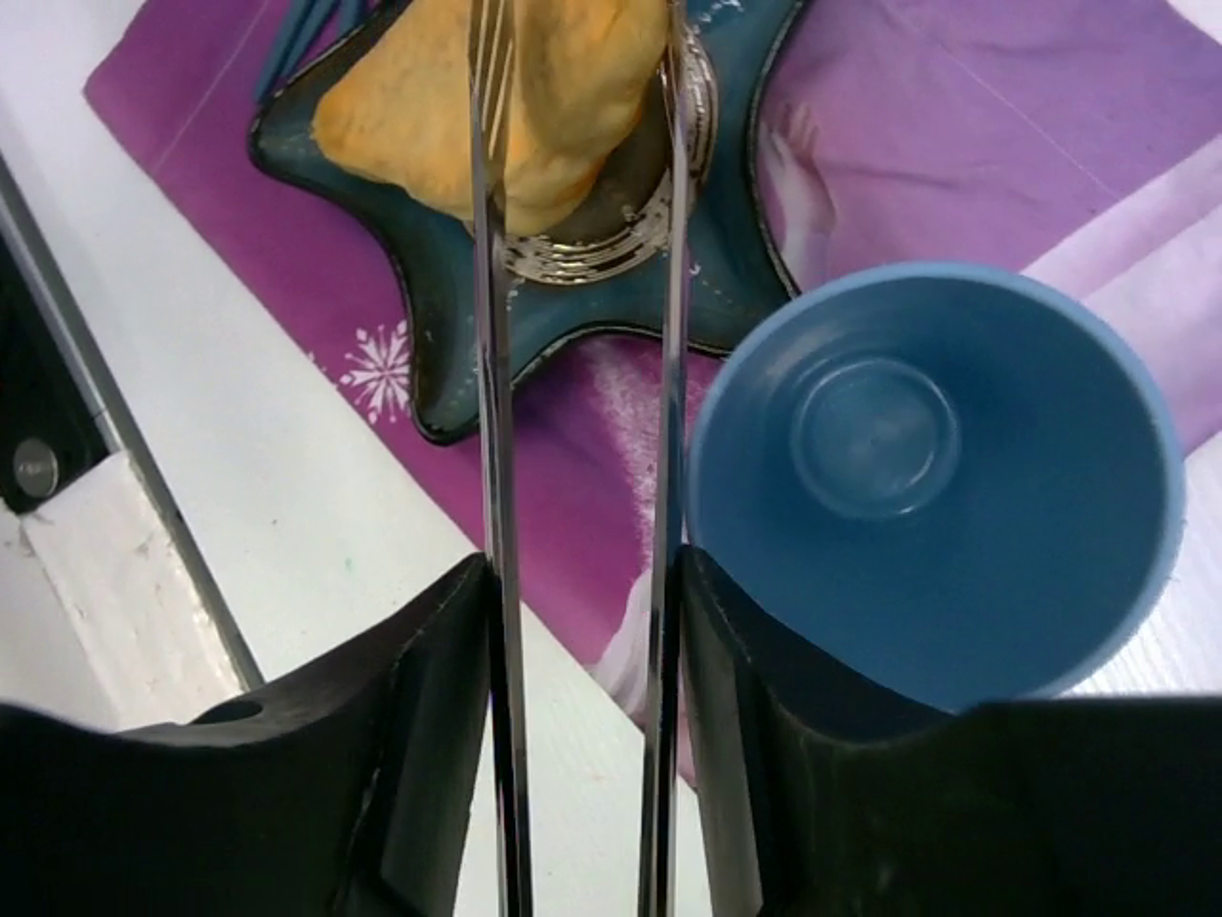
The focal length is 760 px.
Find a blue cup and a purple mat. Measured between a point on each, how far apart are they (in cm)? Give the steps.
Blue cup: at (936, 478), depth ~ 25.2 cm
Purple mat: at (917, 115), depth ~ 23.4 cm
Difference in the image plane ~ 11.5 cm
Depth difference = 25.2 - 23.4 = 1.8 cm
Total distance = sqrt(difference in the image plane**2 + depth difference**2) = sqrt(11.5**2 + 1.8**2) = 11.6 cm
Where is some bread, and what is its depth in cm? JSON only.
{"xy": [556, 94], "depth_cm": 21.0}
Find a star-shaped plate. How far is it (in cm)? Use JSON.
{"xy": [440, 323], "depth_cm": 27.2}
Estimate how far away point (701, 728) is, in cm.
10.4
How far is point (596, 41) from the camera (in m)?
0.204
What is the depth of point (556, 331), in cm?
25.6
